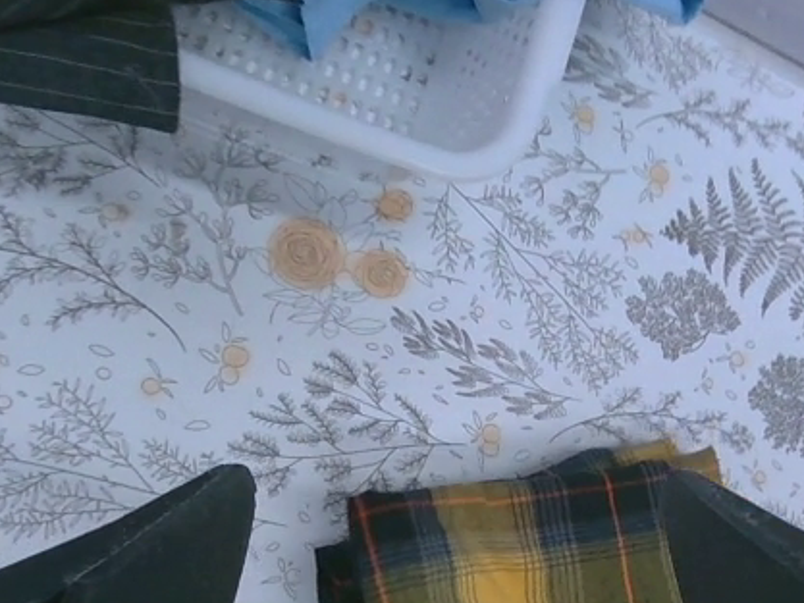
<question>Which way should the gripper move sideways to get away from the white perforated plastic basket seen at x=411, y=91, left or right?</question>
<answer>Right</answer>
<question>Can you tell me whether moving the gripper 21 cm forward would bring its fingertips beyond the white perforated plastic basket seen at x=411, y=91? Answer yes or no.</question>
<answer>No</answer>
